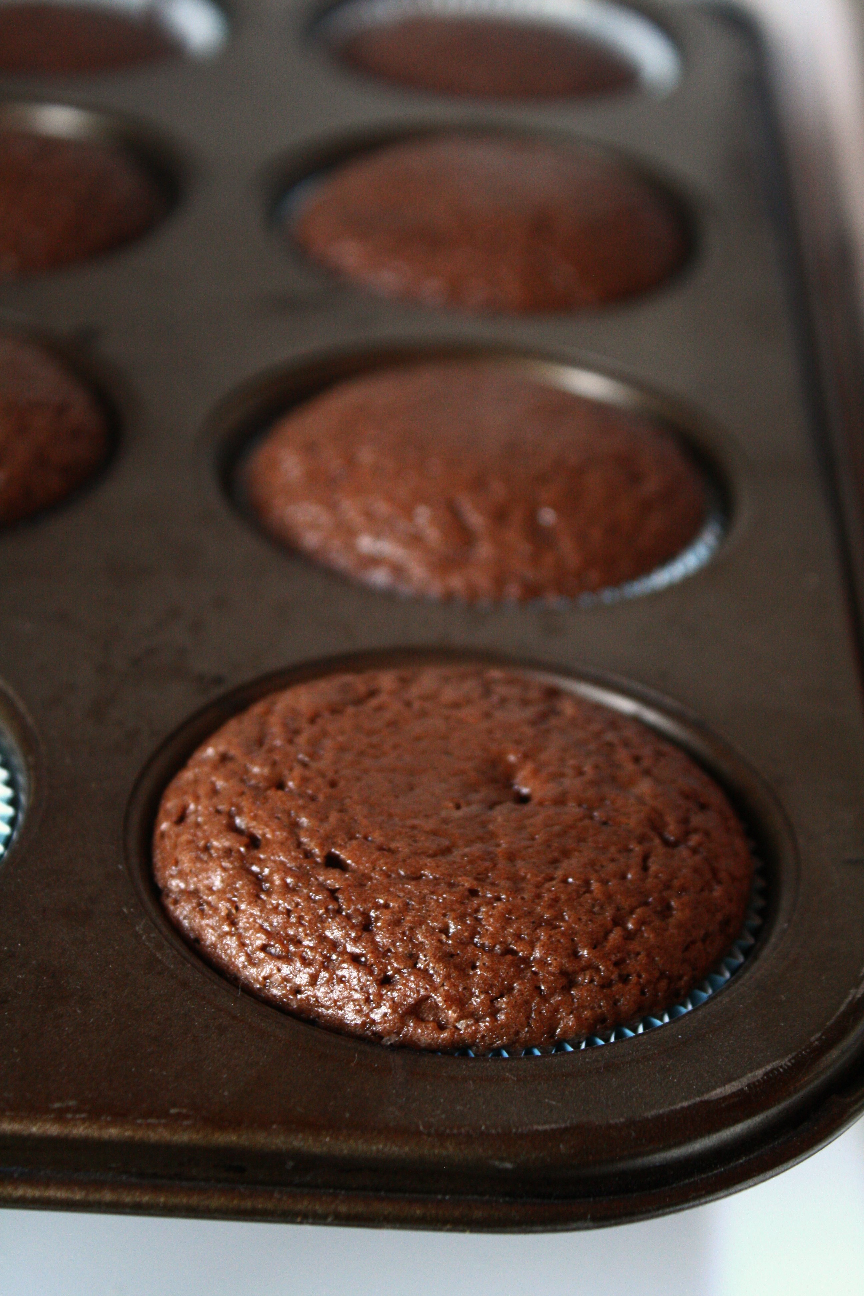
For pixel (80, 443) and the chocolate cupcake seen at (448, 858), which is farther from the camera?
1) the chocolate cupcake seen at (448, 858) 2) pixel (80, 443)

2)

Let me know the depth of pixel (69, 1031).
1) 22 cm 2) 45 cm 3) 91 cm 4) 11 cm

1)

I'd like to know which is nearer the camera: pixel (445, 477) or pixel (785, 838).
1) pixel (785, 838) 2) pixel (445, 477)

1)

Between pixel (80, 443) and the chocolate cupcake seen at (448, 858), how far is it?
1) 27 cm 2) 16 cm 3) 9 cm 4) 6 cm

3)

What distance separates pixel (69, 1031) from pixel (445, 477)?
1) 22 cm 2) 11 cm

2)

